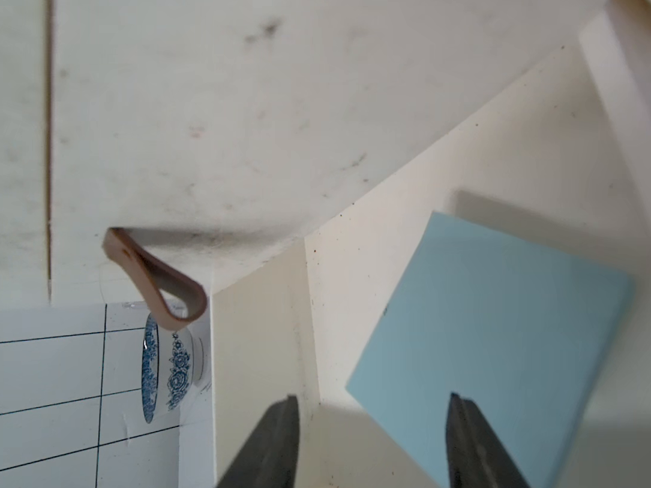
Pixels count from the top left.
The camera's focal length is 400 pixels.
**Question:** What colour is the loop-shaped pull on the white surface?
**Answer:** The loop-shaped pull is tan brown.

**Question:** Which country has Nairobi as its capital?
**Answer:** Kenya

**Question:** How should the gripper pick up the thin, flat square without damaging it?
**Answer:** Pinch an edge gently and avoid creasing it.

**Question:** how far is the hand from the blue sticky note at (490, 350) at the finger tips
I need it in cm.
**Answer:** The blue sticky note at (490, 350) is located 6.4 centimetres from the end effector's fingertips.

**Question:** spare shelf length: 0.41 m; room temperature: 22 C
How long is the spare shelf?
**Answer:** 0.41 m

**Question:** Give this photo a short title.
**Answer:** Gripper over an open drawer

